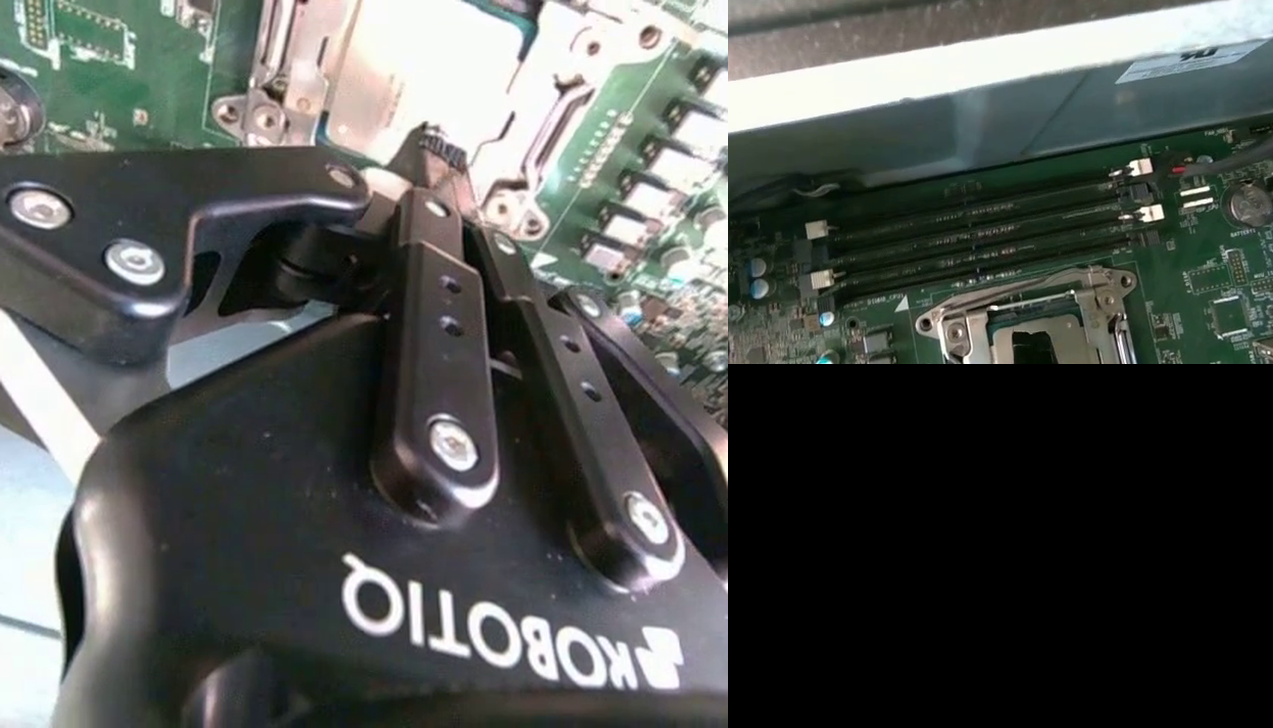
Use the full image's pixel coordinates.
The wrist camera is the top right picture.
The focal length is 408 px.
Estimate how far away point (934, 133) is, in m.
0.13
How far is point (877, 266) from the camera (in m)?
0.18
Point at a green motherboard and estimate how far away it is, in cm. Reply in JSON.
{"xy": [1211, 265], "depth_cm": 19.2}
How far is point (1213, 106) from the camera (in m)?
0.16
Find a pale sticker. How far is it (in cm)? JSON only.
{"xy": [1187, 62], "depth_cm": 9.1}
